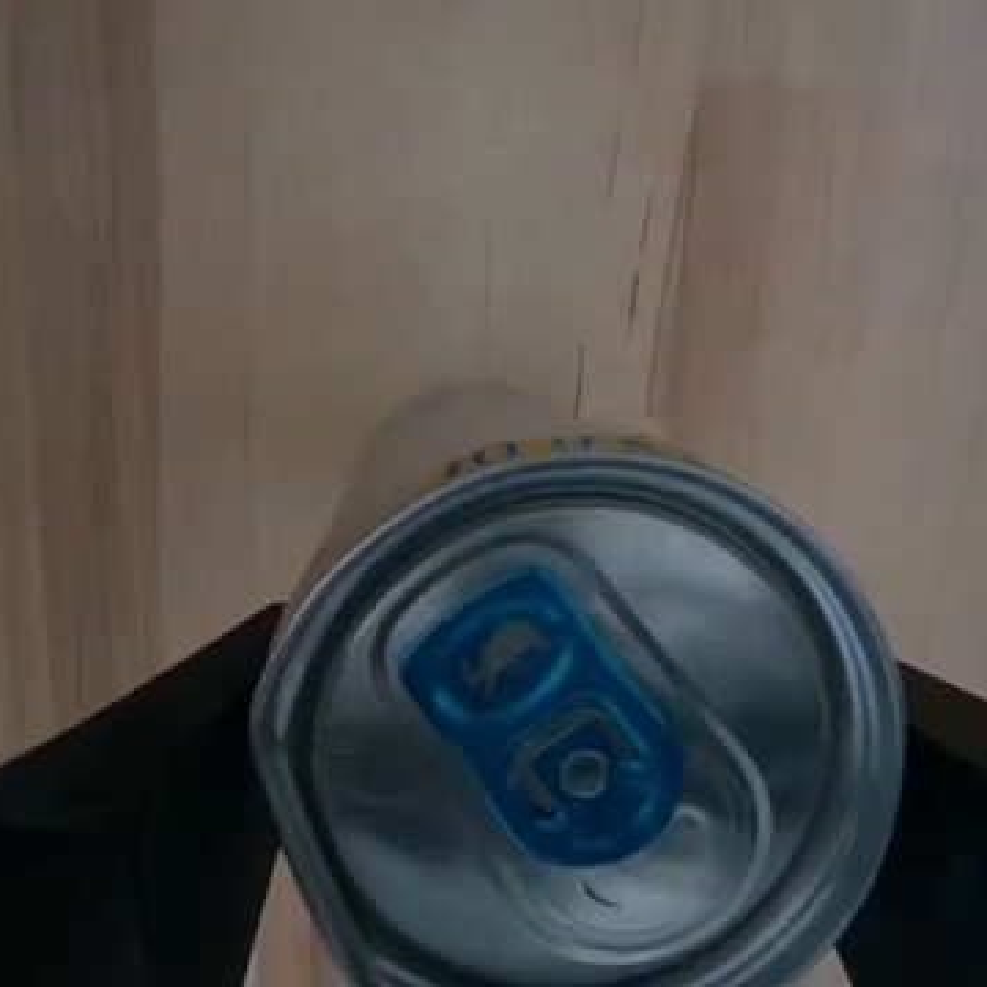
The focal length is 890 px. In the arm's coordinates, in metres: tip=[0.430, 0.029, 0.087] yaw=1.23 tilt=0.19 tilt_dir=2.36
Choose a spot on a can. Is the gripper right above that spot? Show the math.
Can: at (577, 716)
Going straight down, the gripper lands at: (551, 656)
Gap right in the image ≈ -0.003 m
Gap up in the image ≈ 0.006 m, ignoring height (the point only appears below the landing spot because of the viewpoint)
Image right, in the arm's axes = (cos(yaw), sin(yaw)) = (cos(1.23), sin(1.23)) = (0.334, 0.942)
Image up, in the arm's axes = (-sin(yaw), cos(yaw)) = (-0.942, 0.334)
Move = gap right · image right + gap up · image up = -0.003 · (0.334, 0.942) + 0.006 · (-0.942, 0.334) = (-0.007, -0.001) m
New position = tip + move = (0.430, 0.029) + (-0.007, -0.001) = (0.423, 0.028) m
Distance to move = √((-0.007)² + (-0.001)²) = 0.007 m
Lined up (within 0.02 m)? 0.007 < 0.02, so yes
